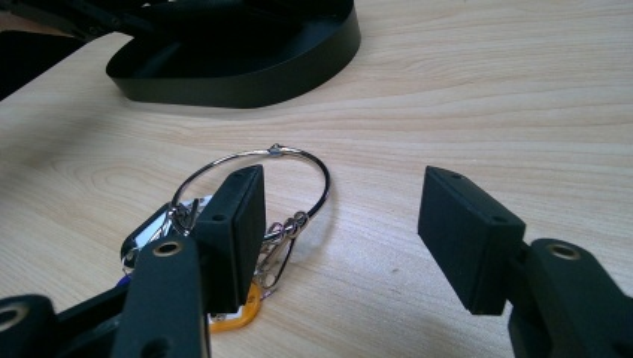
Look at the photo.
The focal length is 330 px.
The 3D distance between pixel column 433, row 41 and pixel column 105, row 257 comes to 28 centimetres.
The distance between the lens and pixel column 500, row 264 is 7 centimetres.
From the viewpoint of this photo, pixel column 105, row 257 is 20 centimetres away.
